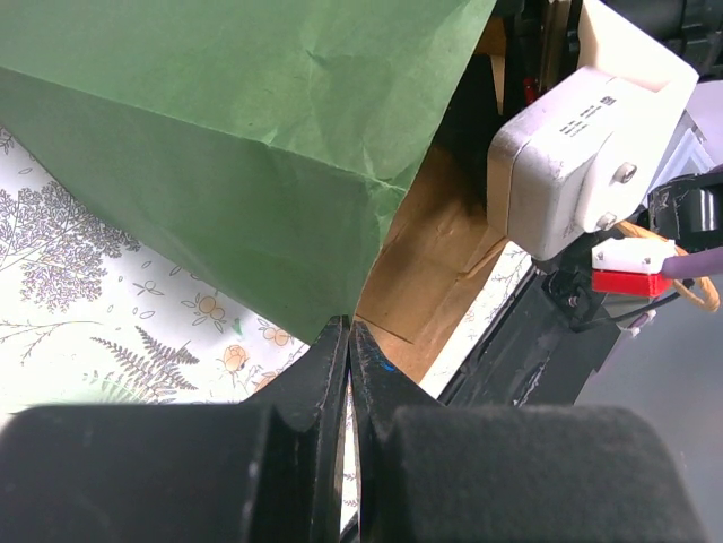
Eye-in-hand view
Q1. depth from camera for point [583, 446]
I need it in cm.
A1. 3.1

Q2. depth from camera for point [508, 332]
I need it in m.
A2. 0.437

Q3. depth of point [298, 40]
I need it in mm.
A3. 124

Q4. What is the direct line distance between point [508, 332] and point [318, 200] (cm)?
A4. 36.6

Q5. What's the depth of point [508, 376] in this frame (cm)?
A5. 42.9

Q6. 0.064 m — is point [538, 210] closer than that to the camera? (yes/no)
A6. No.

